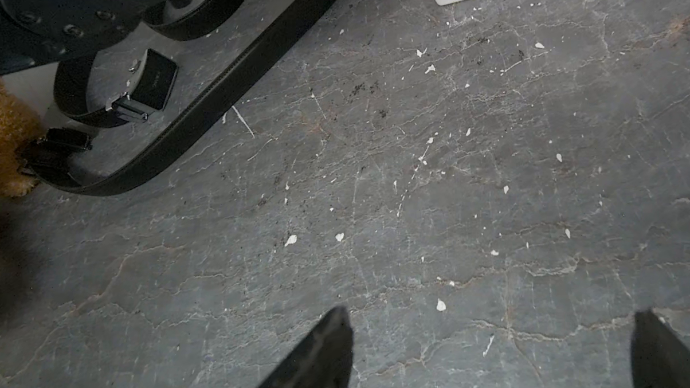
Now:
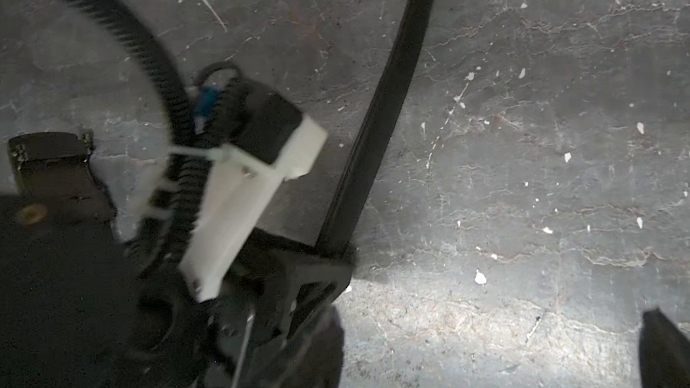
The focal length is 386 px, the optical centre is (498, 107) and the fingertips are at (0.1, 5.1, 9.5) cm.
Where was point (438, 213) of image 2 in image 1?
[406, 252]
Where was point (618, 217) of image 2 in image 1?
[550, 231]
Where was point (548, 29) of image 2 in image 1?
[485, 98]
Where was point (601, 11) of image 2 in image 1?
[521, 80]
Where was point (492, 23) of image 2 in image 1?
[445, 101]
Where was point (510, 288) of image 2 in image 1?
[466, 310]
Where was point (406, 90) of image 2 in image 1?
[382, 158]
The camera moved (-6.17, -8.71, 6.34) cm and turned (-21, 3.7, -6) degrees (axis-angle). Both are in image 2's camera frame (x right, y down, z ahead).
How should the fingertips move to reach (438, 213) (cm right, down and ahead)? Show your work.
In image 1: (406, 252)
Lens distortion: small
Without the rotation = (406, 252) rotated by (21, -3.7, 6) degrees = (379, 95)
Shift in y = 95 − 213 = -118 px
Pixels from centre = 95 − 107 = -12 px
Depth = (focal length × move down − pixels from centre × move ahead) / shift = (386 × (-8.71) − (-12) × 6.34) / (-118) = (-3362.06 − (-76.08)) / (-118) = -3285.98 / (-118) = 27.8 cm
Right of the camera ≈ -4.3 cm
Down from the camera ≈ 7.1 cm
From the fingertips = (right, down, depth) − fingertips = (-4.3, 7.1, 27.8) − (0.1, 5.1, 9.5) = (-4.4, 2.0, 18.3) cm
Between the fingers? no
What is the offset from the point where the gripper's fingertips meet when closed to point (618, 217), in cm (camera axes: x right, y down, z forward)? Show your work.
In image 1: (550, 231)
Lens distortion: small
Without the rotation = (550, 231) rotated by (21, -3.7, 6) degrees = (517, 89)
Shift in y = 89 − 217 = -128 px
Pixels from centre = 89 − 107 = -18 px
Depth = (focal length × move down − pixels from centre × move ahead) / shift = (386 × (-8.71) − (-18) × 6.34) / (-128) = (-3362.06 − (-114.12)) / (-128) = -3247.94 / (-128) = 25.4 cm
Right of the camera ≈ 8.0 cm
Down from the camera ≈ 6.8 cm
From the fingertips = (right, down, depth) − fingertips = (8.0, 6.8, 25.4) − (0.1, 5.1, 9.5) = (7.9, 1.7, 15.9) cm
Between the fingers? no
